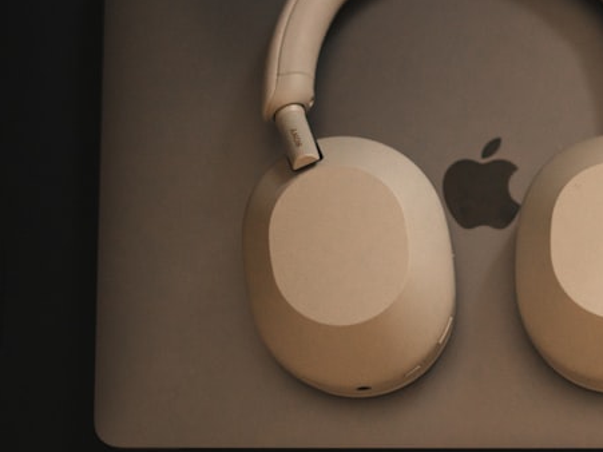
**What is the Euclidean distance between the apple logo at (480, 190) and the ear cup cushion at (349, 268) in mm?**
It's about 80 millimetres.

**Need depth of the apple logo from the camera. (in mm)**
It's about 667 millimetres away.

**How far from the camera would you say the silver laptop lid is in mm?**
The depth is 674 millimetres.

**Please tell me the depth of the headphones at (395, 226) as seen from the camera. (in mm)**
Somewhere near 613 millimetres.

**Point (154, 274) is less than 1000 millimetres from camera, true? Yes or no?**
Yes.

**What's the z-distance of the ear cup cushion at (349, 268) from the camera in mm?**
I'd say 609 millimetres.

